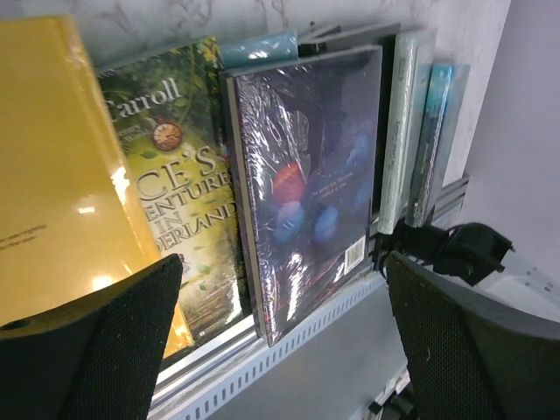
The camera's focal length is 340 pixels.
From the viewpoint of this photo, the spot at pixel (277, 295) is 10.6 inches away.
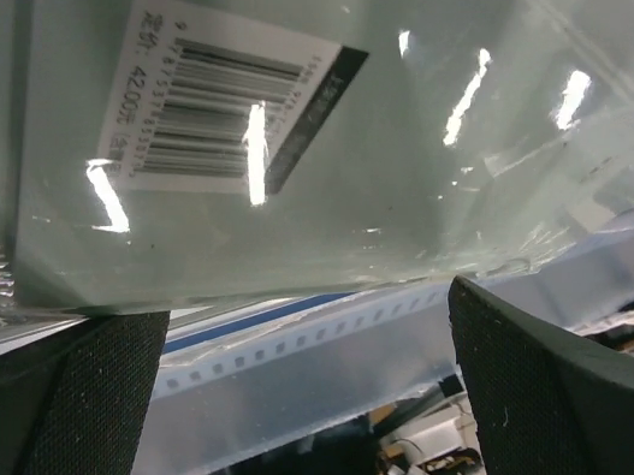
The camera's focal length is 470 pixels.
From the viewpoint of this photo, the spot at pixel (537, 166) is 4.9 inches away.
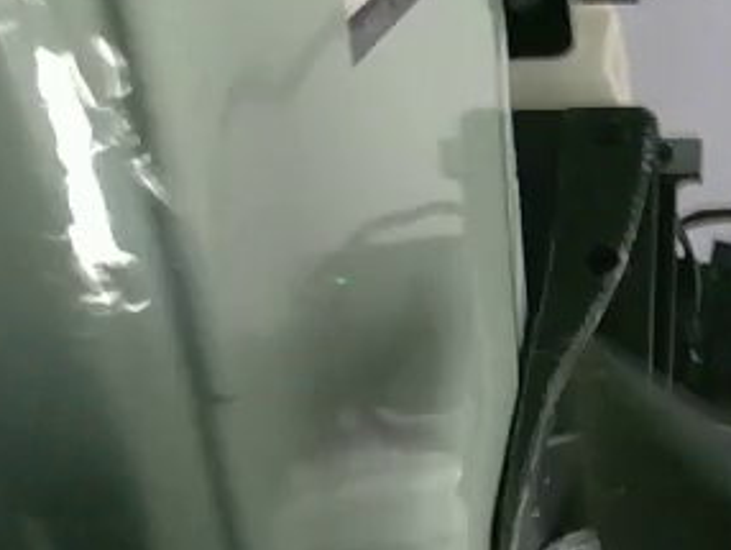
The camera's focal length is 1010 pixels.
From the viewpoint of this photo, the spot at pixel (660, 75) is 31.4 inches away.
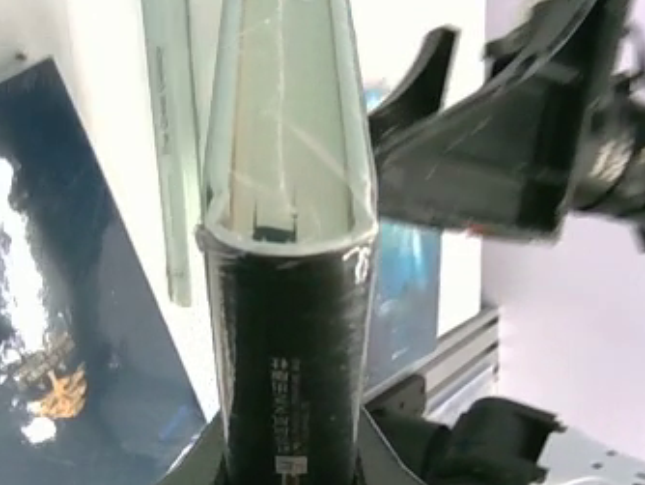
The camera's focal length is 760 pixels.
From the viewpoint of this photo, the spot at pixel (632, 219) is 13.9 inches away.
